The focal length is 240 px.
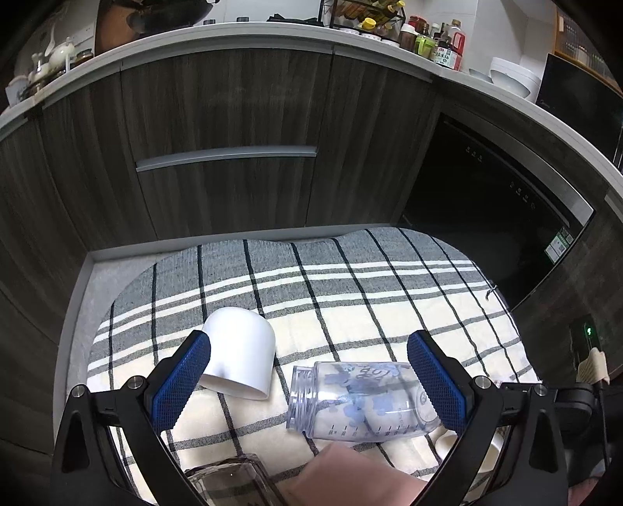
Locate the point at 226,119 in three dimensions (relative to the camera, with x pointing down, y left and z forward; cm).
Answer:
(-41.2, 23.4, 56.4)

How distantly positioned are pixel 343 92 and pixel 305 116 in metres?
0.14

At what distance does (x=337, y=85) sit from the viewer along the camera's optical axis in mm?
550

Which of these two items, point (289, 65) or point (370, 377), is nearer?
point (370, 377)

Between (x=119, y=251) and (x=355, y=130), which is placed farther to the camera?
(x=119, y=251)

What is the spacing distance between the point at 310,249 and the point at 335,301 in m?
0.09

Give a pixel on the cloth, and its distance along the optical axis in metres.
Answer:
(350, 288), 0.291 metres

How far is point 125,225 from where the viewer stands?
2.317 ft

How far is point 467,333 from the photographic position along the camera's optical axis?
26.1 centimetres

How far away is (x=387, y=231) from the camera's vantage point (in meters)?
0.38

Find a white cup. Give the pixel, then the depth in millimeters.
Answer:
(239, 359), 156 millimeters

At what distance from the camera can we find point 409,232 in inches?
15.12

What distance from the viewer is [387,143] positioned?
0.73 meters

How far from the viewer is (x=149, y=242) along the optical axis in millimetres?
803

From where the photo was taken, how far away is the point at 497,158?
457mm

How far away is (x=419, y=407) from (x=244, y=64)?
745 mm

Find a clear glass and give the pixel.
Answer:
(233, 483)

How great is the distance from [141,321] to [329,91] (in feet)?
2.32

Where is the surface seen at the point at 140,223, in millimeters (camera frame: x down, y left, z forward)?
(-152, 627, 725)

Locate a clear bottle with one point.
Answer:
(361, 401)

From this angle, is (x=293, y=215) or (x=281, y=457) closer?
(x=281, y=457)
